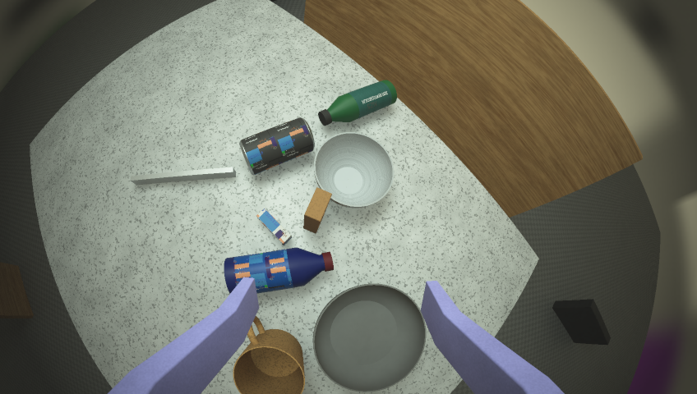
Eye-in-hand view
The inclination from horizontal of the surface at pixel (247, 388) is 90 degrees.
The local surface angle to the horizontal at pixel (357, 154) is 48 degrees.
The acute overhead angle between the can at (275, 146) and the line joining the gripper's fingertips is 29 degrees.
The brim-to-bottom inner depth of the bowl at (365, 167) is 5.9 cm.
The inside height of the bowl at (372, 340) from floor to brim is 5.2 cm.
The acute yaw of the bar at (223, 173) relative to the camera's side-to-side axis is 7 degrees.
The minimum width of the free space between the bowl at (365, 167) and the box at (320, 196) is 0.6 cm.
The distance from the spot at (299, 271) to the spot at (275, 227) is 8.9 cm.
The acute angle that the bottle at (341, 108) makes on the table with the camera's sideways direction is 34 degrees.
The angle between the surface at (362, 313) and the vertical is 90 degrees.
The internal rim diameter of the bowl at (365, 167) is 12.9 cm.
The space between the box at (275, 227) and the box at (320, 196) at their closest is 2.5 cm.
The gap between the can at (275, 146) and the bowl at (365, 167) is 1.8 cm.
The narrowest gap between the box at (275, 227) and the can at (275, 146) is 6.1 cm.
